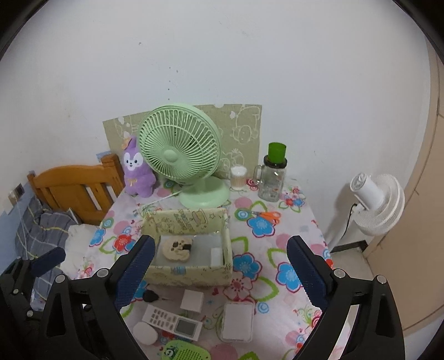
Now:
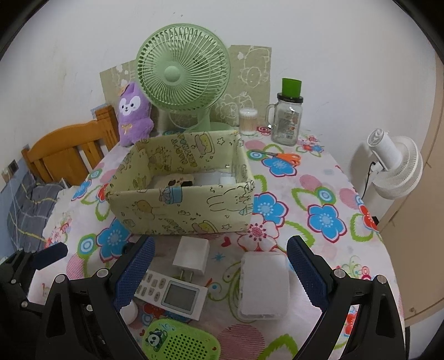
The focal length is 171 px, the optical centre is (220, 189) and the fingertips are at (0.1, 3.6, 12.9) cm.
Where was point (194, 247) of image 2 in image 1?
[194, 297]
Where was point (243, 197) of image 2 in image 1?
[225, 272]
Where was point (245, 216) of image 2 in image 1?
[227, 279]
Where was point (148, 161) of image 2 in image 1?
[156, 227]
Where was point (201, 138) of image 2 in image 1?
[197, 213]
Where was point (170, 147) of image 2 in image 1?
[173, 219]
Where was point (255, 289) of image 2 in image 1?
[231, 325]
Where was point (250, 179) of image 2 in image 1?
[228, 262]
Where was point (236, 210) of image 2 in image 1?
[221, 277]
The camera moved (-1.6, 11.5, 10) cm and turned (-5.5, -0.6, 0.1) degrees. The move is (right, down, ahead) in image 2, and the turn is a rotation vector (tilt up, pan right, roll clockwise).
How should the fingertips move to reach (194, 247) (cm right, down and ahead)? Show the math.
Same point in image 1: (194, 297)
Lens distortion: too large to triangulate
Estimated depth ≈ 21.7 cm
Right of the camera ≈ -3.5 cm
Down from the camera ≈ 7.7 cm
Offset = (right, down, depth) − fingertips = (-3.5, 7.7, 21.7) − (0.1, 3.6, 12.9) = (-3.6, 4.1, 8.8) cm
Is that point where the fingertips would close? no
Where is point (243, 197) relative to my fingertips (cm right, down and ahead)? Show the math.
Same point in image 1: (225, 272)
Lens distortion: too large to triangulate
Estimated depth ≈ 20.2 cm
Right of the camera = (x − centre x) × depth / focal length = (243 − 220) × 20.2 / 171 = 2.7 cm
Down from the camera = (y − centre y) × depth / focal length = (197 − 189) × 20.2 / 171 = 0.9 cm
Offset = (right, down, depth) − fingertips = (2.7, 0.9, 20.2) − (0.1, 3.6, 12.9) = (2.6, -2.7, 7.3) cm
Is that point where the fingertips would close? no
